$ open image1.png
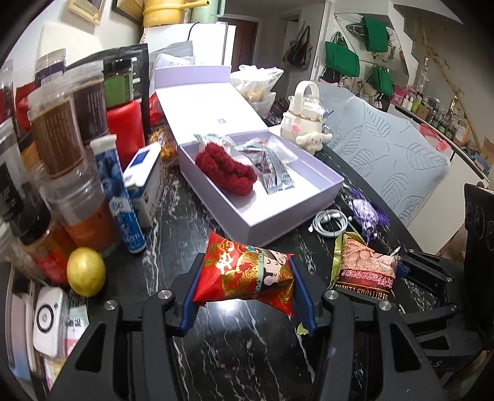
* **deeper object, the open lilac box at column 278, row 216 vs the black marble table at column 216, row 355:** the open lilac box
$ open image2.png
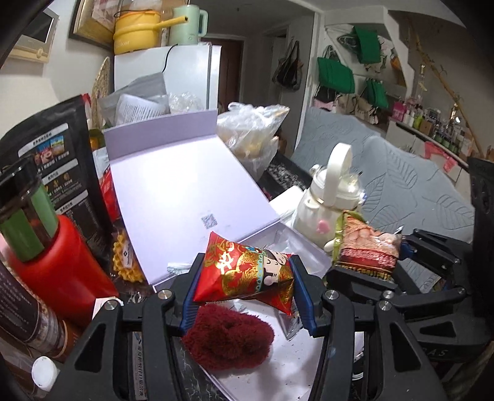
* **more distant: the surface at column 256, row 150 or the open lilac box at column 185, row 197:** the surface at column 256, row 150
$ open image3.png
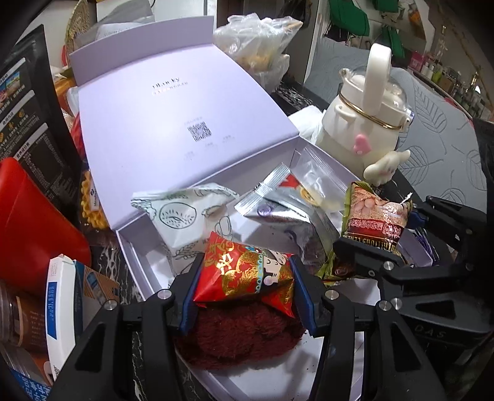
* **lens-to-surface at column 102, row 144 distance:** 13.5 centimetres
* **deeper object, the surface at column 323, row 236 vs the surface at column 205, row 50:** the surface at column 205, row 50
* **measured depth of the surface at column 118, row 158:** 13.8 centimetres
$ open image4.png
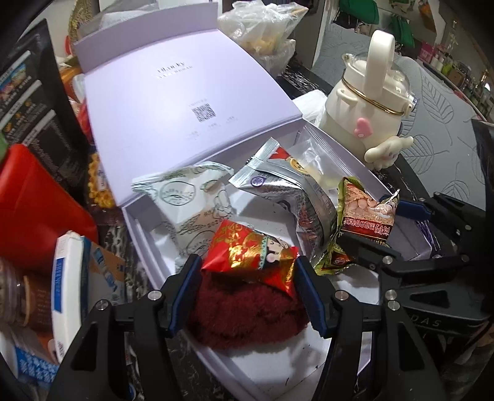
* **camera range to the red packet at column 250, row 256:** 10.5 centimetres
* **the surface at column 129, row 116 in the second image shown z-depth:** 34.0 centimetres
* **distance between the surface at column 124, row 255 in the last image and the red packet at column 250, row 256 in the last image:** 15.3 centimetres
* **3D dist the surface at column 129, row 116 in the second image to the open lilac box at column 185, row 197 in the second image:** 27.7 centimetres
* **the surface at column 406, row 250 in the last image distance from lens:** 15.8 centimetres
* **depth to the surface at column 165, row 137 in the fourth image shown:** 15.4 centimetres
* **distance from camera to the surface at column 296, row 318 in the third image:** 9.5 centimetres
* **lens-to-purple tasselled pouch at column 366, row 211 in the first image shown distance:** 29.1 centimetres
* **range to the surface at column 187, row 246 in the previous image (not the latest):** 11.8 centimetres
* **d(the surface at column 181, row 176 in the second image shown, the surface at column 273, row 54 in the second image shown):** 296.8 centimetres
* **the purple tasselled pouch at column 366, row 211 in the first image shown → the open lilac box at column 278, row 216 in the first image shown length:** 18.6 centimetres
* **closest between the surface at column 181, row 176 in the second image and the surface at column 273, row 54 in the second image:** the surface at column 181, row 176 in the second image
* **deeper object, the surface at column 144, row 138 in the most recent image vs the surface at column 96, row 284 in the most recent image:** the surface at column 144, row 138 in the most recent image
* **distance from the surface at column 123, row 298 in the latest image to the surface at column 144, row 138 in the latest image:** 15.9 centimetres
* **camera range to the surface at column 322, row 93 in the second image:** 153.3 centimetres
